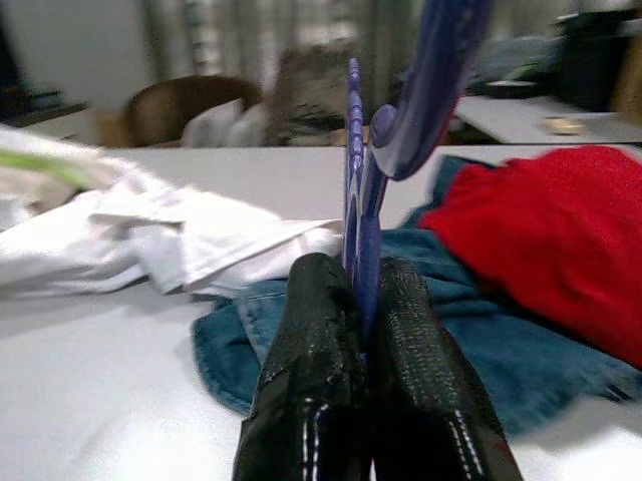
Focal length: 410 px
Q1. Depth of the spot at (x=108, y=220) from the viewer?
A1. 0.338 m

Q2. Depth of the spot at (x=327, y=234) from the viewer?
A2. 0.323 m

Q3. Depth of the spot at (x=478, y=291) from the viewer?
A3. 0.307 m

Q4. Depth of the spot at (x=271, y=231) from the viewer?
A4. 0.330 m

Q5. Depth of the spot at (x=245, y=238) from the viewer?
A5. 0.326 m

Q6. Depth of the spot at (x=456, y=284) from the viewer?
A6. 0.306 m

